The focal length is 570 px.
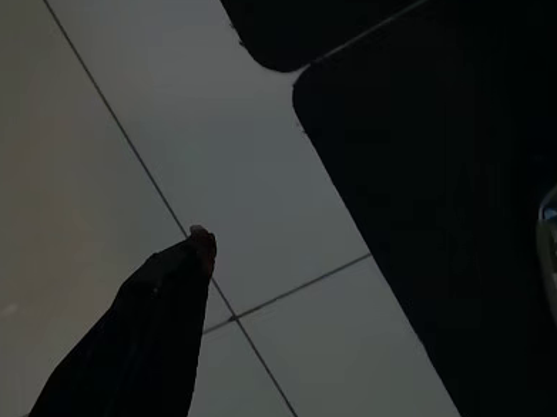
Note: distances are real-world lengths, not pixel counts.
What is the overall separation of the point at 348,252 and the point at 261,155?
0.449 feet

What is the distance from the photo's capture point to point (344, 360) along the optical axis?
643 mm

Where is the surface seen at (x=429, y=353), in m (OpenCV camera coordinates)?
(0.168, 0.162, 0.628)

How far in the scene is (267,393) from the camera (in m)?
0.68

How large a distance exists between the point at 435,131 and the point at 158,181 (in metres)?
0.30

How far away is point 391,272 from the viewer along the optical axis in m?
0.61

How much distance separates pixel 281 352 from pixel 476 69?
0.38 metres

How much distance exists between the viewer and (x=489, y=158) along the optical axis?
0.55m

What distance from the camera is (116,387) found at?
7.3cm

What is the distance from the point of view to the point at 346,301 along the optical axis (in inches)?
24.45

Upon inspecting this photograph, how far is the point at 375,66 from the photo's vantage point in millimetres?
553

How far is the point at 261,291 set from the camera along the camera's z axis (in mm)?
641

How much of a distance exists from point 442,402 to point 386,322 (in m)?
0.11

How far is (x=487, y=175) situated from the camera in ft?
1.82

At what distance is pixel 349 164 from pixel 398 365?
23.0 cm

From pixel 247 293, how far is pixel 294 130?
19.1 cm

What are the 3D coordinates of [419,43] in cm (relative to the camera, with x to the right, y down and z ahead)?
(13.6, -16.0, 53.6)

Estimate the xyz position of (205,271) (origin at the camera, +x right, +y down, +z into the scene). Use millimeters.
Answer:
(-13, 11, 107)
